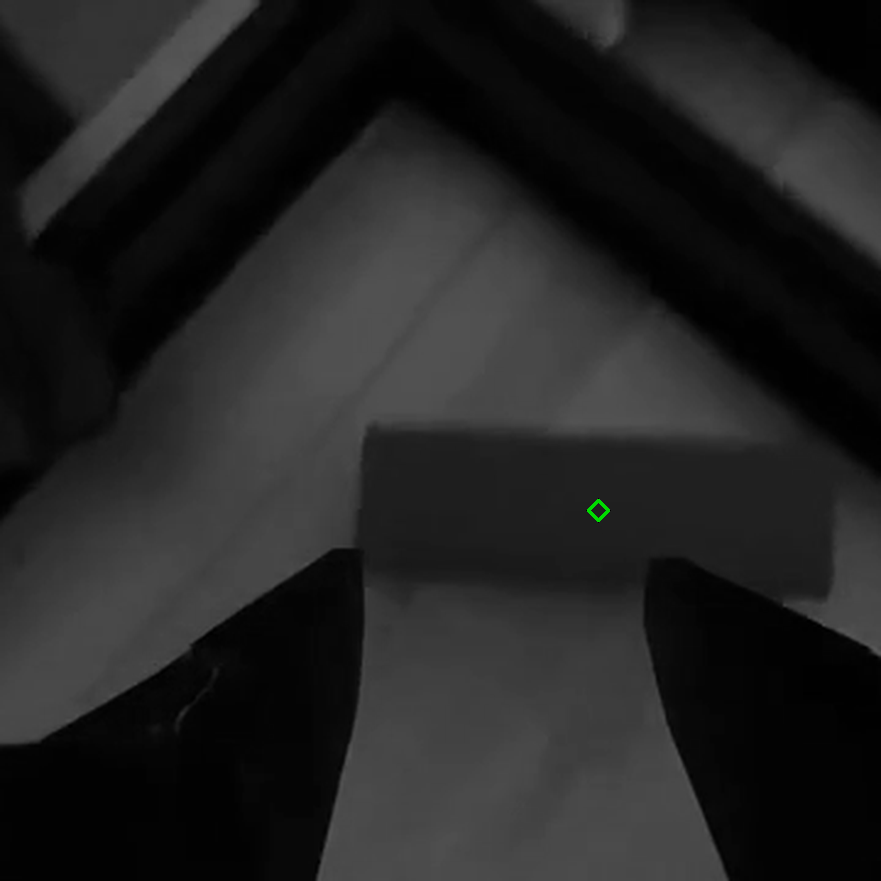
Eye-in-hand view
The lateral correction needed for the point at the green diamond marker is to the right.
